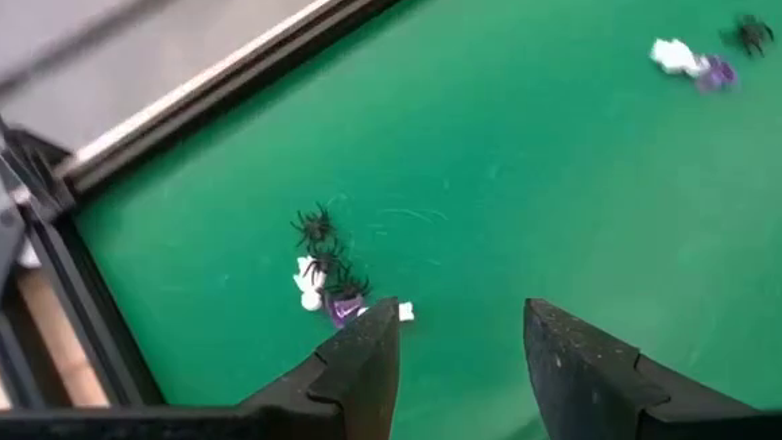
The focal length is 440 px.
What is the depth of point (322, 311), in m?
0.291
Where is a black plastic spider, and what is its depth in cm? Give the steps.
Position in the image: (316, 228)
Endpoints: (298, 230), (330, 220)
Apparent size = √((330 − 298)² + (230 − 220)²) = 34 px
Physical size ≈ 2.3 cm
Depth = focal length × physical size ÷ apparent size = 440 × 2.3 ÷ 34 = 29.8 cm
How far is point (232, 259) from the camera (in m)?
0.303
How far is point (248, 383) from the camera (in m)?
0.286
